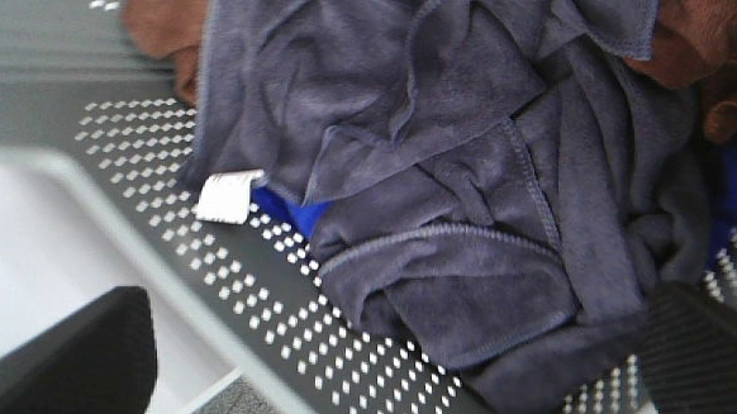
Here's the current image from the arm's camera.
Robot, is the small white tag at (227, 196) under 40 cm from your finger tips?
yep
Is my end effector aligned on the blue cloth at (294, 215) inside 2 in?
nope
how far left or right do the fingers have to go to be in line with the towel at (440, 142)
Around 1.0 in right.
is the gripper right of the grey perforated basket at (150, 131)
yep
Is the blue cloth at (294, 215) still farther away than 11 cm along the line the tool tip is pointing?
yep
